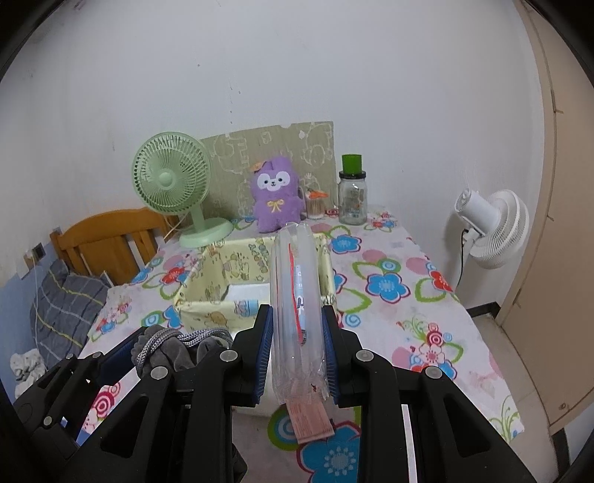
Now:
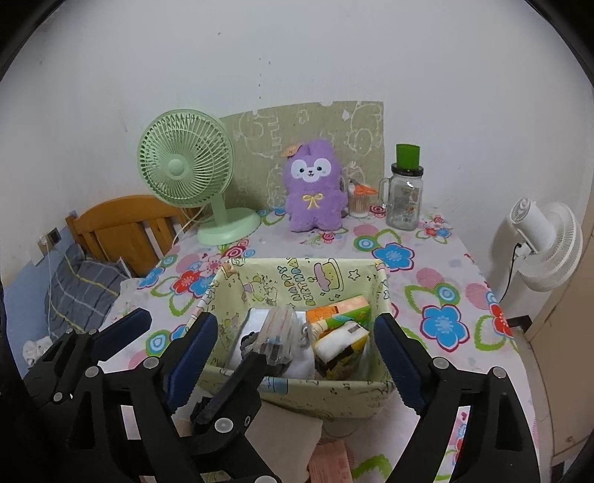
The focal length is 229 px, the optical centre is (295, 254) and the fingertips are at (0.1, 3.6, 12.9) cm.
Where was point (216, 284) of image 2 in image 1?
[203, 258]
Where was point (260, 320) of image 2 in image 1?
[237, 292]
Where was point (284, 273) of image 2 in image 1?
[253, 249]
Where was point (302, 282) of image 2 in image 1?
[267, 256]
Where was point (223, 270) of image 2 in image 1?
[208, 249]
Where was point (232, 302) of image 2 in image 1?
[215, 276]
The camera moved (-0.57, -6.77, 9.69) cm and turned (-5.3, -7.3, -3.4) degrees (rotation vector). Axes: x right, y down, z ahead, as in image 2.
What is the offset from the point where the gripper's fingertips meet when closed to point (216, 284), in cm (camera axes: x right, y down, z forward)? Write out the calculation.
Match in image 1: (203, 258)
Lens distortion: small
Corrected for the turn = (203, 258) rotated by (5.3, 7.3, 3.4) degrees = (236, 233)
Disparity in y = 233 - 284 = -51 px
Pixels from centre = 233 - 254 = -21 px
Depth = (focal length * move down - pixels from centre * move ahead) / disparity = (229 * (-6.77) - (-21) * 9.69) / (-51) = (-1550.33 - (-203.49)) / (-51) = -1346.84 / (-51) = 26.4 cm
Right of the camera ~ -9.5 cm
Down from the camera ~ 3.6 cm
From the fingertips = (right, down, depth) - fingertips = (-9.5, 3.6, 26.4) - (0.1, 3.6, 12.9) = (-9.6, 0.0, 13.5) cm
Is that point where the fingertips would close? no
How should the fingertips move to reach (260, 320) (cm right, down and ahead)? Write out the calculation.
Match in image 1: (237, 292)
Lens distortion: small
Corrected for the turn = (237, 292) rotated by (5.3, 7.3, 3.4) degrees = (266, 267)
Disparity in y = 267 - 320 = -53 px
Pixels from centre = 267 - 254 = 13 px
Depth = (focal length * move down - pixels from centre * move ahead) / disparity = (229 * (-6.77) - 13 * 9.69) / (-53) = (-1550.33 - 125.97) / (-53) = -1676.3 / (-53) = 31.6 cm
Right of the camera ~ -4.9 cm
Down from the camera ~ 9.5 cm
From the fingertips = (right, down, depth) - fingertips = (-4.9, 9.5, 31.6) - (0.1, 3.6, 12.9) = (-5.0, 5.9, 18.7) cm
Is that point where the fingertips would close? no
